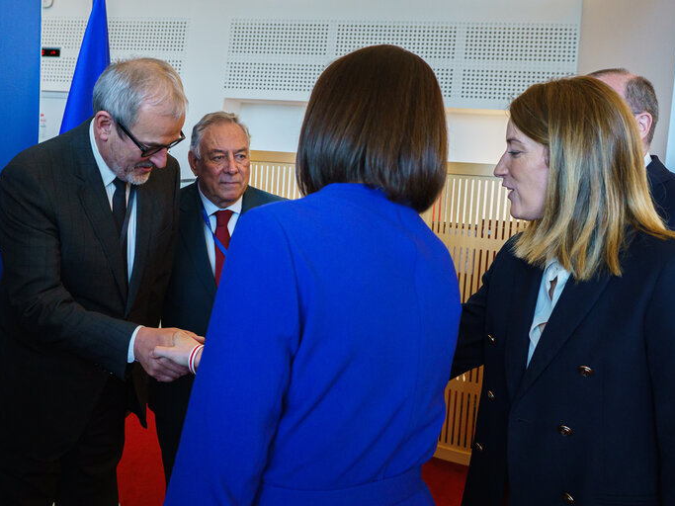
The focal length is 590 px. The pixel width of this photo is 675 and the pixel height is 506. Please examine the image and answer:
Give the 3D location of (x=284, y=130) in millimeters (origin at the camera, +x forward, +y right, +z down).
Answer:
(4624, -420, -960)

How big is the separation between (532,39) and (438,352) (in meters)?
3.39

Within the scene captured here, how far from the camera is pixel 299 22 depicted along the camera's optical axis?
166 inches

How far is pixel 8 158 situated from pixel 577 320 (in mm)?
2287

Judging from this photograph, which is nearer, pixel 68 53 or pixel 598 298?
pixel 598 298

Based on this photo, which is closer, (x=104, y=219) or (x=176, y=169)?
(x=104, y=219)

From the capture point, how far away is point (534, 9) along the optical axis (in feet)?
12.6

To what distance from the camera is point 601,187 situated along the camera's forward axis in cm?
133

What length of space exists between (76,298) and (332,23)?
9.77 ft

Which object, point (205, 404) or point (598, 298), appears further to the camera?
point (598, 298)

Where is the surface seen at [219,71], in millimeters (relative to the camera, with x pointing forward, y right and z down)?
(4356, -873, -1346)

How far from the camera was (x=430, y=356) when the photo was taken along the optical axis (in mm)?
1050

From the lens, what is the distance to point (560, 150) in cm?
135

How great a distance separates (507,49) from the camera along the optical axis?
392 centimetres

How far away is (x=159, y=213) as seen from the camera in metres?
2.11

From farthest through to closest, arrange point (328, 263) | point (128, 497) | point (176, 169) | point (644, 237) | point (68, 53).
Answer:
point (68, 53)
point (128, 497)
point (176, 169)
point (644, 237)
point (328, 263)

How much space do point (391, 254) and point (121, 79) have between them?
1.34m

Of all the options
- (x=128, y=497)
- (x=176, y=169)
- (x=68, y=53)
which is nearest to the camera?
(x=176, y=169)

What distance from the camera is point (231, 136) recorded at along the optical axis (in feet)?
9.16

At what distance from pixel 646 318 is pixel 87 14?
4.67 m

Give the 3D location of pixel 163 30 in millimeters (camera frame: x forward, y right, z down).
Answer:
(4440, -1318, -1688)

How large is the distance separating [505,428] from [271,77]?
11.2 ft

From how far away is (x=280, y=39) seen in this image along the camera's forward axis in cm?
424
